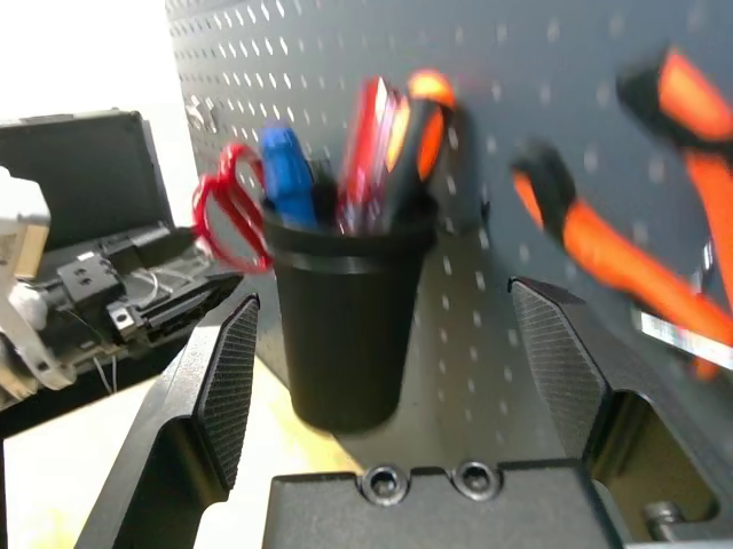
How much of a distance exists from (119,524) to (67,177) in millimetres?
1257

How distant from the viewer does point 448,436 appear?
0.32m

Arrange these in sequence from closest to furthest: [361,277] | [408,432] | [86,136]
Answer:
[361,277]
[408,432]
[86,136]

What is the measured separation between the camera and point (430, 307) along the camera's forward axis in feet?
0.95

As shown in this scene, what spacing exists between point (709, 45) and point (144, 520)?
0.20 meters

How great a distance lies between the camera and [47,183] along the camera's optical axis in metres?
1.07

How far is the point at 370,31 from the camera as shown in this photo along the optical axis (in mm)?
260

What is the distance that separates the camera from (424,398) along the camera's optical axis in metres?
0.33

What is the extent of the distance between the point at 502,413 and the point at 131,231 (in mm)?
1173

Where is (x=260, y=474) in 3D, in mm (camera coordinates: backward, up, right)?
(-431, -192, -95)

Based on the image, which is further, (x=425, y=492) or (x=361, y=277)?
(x=361, y=277)

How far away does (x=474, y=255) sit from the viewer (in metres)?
0.25

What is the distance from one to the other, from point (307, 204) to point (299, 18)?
0.558 ft

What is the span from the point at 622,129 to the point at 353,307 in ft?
0.43

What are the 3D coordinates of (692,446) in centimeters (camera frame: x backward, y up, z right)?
(-6.7, -2.6, 5.0)

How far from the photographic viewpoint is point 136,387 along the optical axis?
21.74 inches

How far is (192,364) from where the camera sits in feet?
0.31

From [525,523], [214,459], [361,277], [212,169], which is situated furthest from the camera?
[212,169]

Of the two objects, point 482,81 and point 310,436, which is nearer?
point 482,81

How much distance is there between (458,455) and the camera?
0.33m

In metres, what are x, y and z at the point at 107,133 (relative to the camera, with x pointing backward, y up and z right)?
(-1.110, 0.352, -0.627)

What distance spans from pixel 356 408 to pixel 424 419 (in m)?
0.13

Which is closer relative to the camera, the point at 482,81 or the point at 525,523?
the point at 525,523
